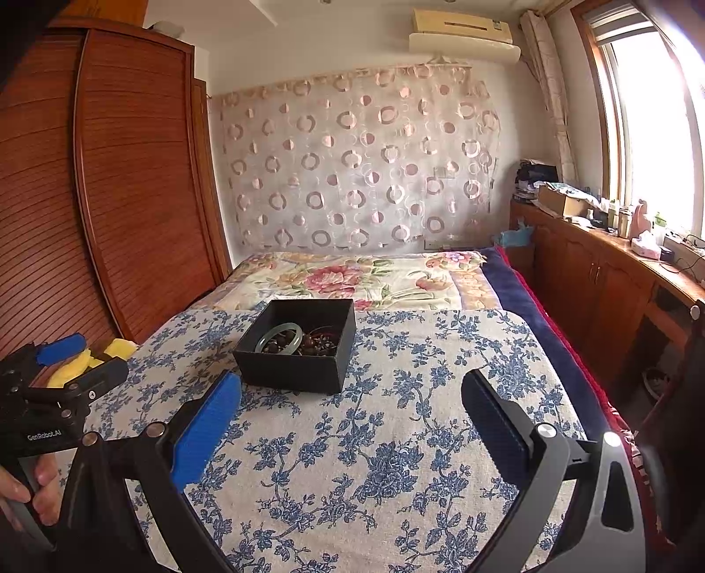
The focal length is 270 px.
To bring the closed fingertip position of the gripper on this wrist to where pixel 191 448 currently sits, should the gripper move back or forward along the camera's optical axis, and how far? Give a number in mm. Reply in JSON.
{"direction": "back", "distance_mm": 67}

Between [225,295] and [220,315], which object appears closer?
[220,315]

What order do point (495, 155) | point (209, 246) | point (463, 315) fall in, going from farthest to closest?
point (495, 155) > point (209, 246) > point (463, 315)

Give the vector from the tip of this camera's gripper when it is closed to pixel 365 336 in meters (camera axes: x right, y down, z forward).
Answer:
(0.020, 0.020, 0.268)

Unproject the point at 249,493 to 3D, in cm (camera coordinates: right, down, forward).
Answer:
(-9.3, 17.9, 18.8)

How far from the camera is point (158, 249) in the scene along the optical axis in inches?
37.35

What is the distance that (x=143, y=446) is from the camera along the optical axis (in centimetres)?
5.0

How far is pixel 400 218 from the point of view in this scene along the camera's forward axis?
6.844ft

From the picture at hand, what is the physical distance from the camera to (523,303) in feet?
3.019

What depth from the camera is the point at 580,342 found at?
1.071 m

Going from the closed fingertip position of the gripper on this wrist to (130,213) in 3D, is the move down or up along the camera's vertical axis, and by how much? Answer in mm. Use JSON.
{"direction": "up", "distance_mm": 366}

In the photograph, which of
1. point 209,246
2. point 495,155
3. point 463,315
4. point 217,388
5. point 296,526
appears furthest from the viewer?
point 495,155

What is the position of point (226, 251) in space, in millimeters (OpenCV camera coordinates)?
(-1155, -432, 2309)

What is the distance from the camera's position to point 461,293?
3.446ft

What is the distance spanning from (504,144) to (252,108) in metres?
2.079

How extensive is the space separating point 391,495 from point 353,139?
214.6cm

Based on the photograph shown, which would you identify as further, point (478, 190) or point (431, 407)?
point (478, 190)

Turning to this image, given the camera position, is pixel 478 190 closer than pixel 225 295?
No

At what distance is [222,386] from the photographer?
0.089m

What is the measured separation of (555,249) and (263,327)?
5.615ft

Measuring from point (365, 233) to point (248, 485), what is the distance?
2107 millimetres

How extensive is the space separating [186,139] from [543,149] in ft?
8.370

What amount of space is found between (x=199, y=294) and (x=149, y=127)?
881mm

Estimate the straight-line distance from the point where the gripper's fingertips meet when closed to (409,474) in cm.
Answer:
14.9

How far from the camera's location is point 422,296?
1063 mm

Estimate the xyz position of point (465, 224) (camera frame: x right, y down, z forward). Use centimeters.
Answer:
(91.7, -58.9, 199.1)

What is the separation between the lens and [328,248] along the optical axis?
226.8cm
